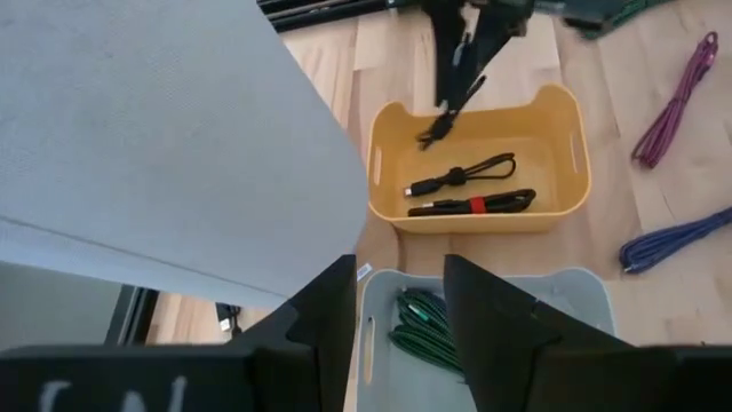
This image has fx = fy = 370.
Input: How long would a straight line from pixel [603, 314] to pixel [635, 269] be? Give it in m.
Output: 0.094 m.
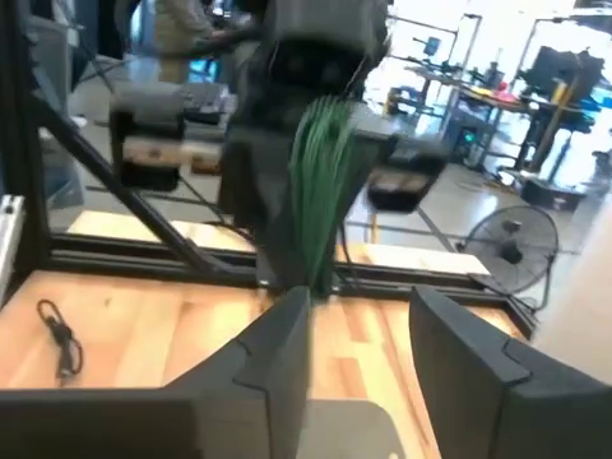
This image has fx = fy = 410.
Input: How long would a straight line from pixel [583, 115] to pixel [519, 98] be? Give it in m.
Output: 0.655 m.
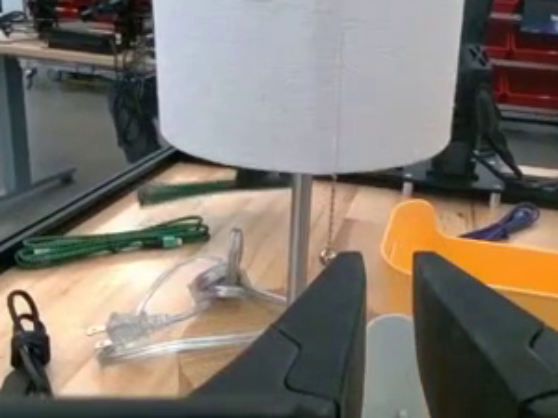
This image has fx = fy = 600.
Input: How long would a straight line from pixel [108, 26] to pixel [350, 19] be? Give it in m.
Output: 2.230 m.
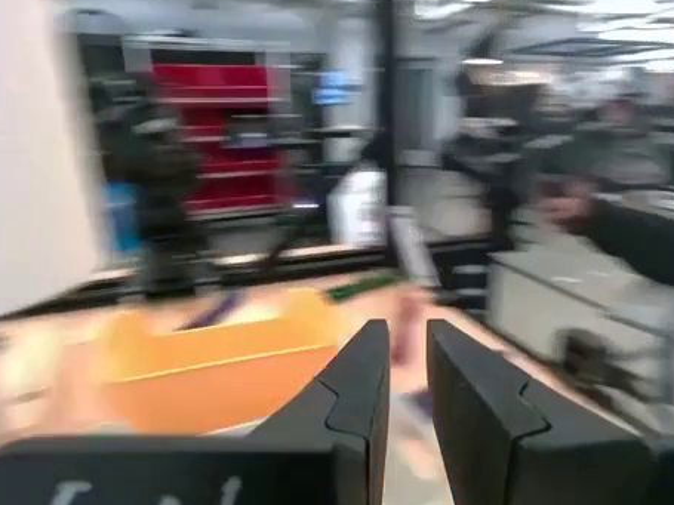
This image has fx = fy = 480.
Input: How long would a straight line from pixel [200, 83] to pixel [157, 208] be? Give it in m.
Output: 3.727 m.
